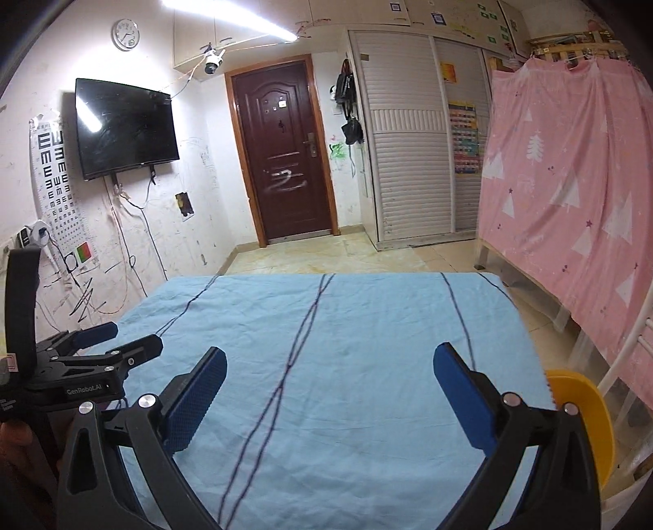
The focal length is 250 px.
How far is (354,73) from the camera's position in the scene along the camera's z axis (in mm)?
1459

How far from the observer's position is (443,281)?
0.301 metres

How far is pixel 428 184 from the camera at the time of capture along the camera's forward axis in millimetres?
1941

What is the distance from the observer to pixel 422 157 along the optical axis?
182.7 cm

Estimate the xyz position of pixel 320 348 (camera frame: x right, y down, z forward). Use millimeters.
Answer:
(-8, 69, 236)

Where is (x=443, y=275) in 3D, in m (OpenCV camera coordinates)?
(0.156, -0.003, 0.316)

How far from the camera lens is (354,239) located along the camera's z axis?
255.8 cm

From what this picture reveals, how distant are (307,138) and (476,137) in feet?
5.544

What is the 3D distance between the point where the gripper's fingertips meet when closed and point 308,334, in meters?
0.133

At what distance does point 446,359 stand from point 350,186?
2.618 meters

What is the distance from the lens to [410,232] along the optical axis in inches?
85.00

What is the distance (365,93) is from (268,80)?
1149mm

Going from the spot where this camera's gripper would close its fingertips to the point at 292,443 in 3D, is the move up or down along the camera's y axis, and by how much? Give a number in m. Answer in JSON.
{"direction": "down", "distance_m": 0.081}

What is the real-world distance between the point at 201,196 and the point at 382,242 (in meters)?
1.688

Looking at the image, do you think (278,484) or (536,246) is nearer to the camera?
(278,484)

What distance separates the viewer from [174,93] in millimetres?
1271

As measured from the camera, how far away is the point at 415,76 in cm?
146.9

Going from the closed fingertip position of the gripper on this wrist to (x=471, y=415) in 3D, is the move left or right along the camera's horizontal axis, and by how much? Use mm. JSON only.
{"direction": "right", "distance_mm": 48}

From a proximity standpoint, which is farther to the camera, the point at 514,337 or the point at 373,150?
the point at 373,150

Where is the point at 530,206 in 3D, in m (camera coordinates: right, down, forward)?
(1.147, -0.402, 1.030)

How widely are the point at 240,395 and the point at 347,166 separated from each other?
2.556 m

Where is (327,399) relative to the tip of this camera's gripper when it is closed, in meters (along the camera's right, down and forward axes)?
(-0.002, 0.060, 0.054)

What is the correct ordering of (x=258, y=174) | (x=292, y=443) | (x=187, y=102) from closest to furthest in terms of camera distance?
(x=292, y=443), (x=187, y=102), (x=258, y=174)

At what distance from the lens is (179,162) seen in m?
1.569

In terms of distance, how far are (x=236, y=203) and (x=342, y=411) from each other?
2.714m

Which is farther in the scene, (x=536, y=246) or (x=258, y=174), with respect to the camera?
(x=258, y=174)

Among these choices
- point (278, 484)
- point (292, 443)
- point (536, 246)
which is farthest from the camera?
point (536, 246)
